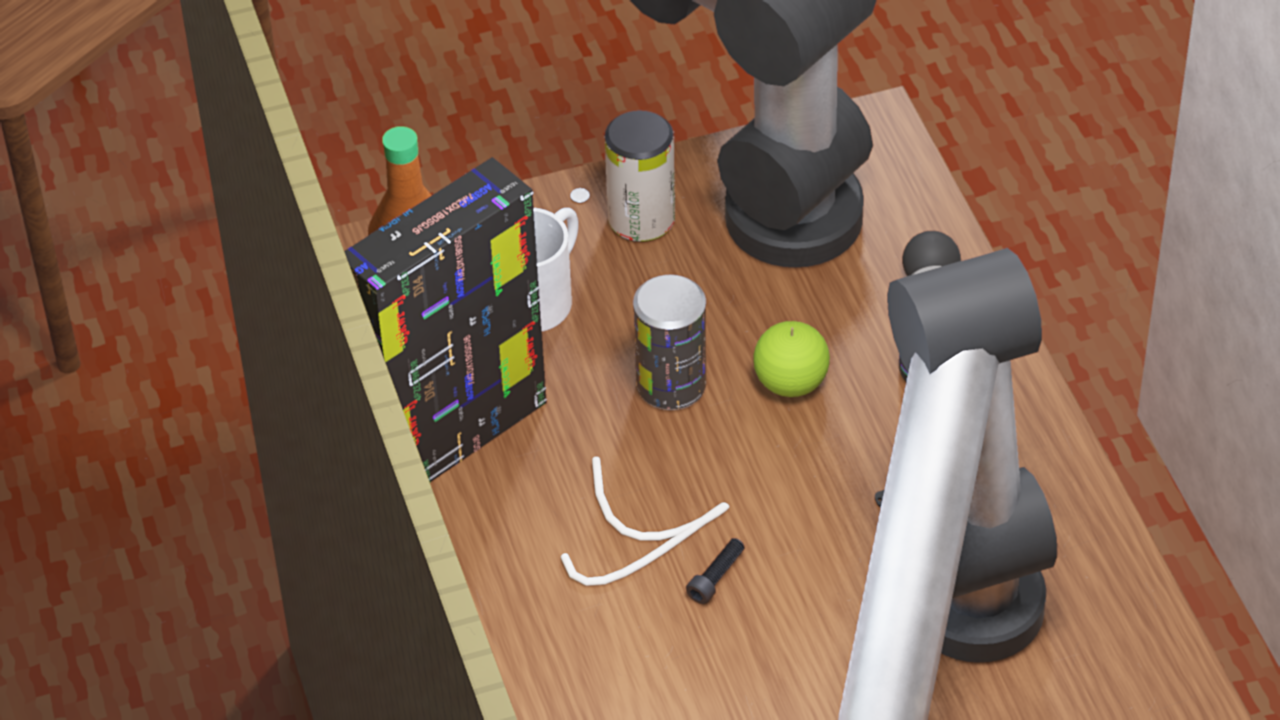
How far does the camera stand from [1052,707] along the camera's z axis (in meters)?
2.864

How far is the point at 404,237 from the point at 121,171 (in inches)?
58.16

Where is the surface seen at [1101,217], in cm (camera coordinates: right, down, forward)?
(58.0, -17.9, 415.7)

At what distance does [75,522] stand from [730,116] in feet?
3.343

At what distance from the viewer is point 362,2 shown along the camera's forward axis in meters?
4.451

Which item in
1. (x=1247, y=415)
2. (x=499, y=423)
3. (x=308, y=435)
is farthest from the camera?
(x=1247, y=415)

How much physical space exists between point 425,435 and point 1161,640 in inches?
26.83

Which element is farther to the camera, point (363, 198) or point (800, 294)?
point (363, 198)

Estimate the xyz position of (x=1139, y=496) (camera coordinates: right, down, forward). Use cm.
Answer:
(58.2, 15.9, 386.0)

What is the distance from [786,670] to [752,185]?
51.5cm

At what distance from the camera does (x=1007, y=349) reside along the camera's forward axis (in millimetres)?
2712

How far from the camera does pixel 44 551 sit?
3842 mm

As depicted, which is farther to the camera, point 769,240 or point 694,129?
point 694,129

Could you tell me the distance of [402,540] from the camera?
2353 mm

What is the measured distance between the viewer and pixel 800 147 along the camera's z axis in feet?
10.256

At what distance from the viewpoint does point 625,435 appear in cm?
307.8

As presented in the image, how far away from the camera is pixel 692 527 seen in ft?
9.826
